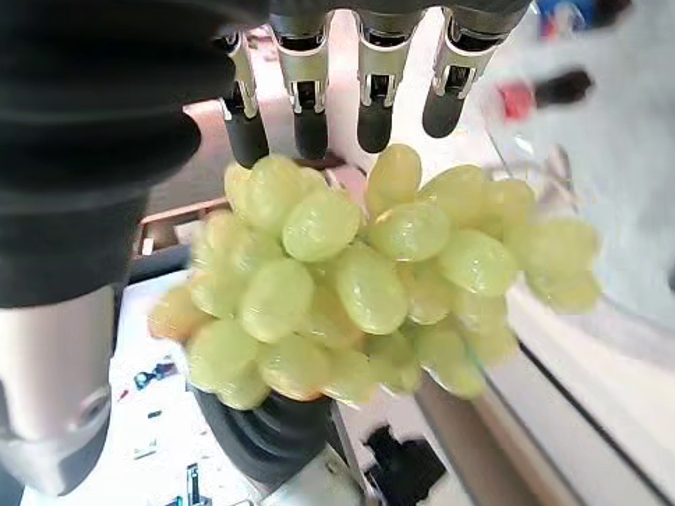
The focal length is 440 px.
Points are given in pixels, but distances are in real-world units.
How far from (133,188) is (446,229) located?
8.2 centimetres

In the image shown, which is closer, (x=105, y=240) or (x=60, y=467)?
(x=105, y=240)

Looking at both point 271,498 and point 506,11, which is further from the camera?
point 271,498

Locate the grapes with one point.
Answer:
(370, 276)

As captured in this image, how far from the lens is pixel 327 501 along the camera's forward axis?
0.891ft

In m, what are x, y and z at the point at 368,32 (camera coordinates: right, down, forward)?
(0.009, -0.063, 0.129)

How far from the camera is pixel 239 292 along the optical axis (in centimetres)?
12.7

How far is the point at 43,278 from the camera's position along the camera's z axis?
69 mm

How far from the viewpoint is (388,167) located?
155mm

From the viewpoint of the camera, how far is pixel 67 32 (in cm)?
4.8

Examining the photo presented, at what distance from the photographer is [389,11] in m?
0.095

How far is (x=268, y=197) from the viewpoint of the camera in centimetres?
12.4

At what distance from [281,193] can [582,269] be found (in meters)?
0.091

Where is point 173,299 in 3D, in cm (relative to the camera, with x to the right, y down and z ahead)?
(-5.8, 1.7, 15.7)

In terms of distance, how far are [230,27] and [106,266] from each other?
0.141 feet

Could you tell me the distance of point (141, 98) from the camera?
0.057 m

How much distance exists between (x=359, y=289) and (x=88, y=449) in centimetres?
9.1

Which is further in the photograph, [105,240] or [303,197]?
[303,197]
